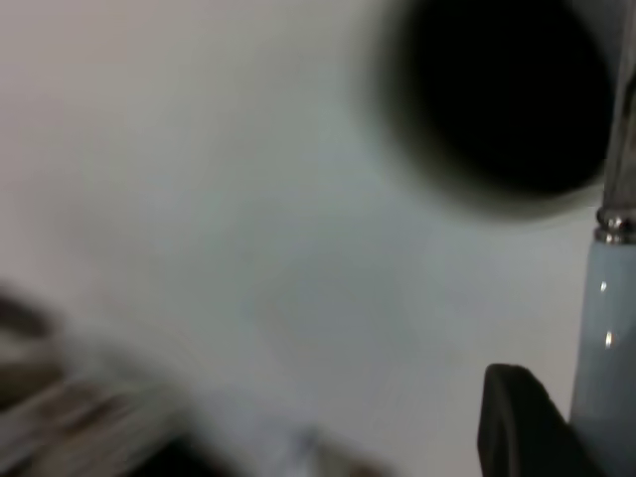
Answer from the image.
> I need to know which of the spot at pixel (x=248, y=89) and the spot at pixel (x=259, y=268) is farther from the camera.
spot at pixel (x=259, y=268)
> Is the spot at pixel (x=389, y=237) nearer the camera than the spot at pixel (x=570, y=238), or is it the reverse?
spot at pixel (x=570, y=238)
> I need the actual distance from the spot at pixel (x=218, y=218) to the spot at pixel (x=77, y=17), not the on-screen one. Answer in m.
0.157
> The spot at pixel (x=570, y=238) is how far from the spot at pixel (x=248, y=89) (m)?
0.201
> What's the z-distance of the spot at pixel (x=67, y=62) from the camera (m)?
0.410
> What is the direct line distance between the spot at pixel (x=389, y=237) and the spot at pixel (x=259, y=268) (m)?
0.120
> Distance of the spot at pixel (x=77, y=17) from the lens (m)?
0.390
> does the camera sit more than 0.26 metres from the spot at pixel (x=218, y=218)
yes
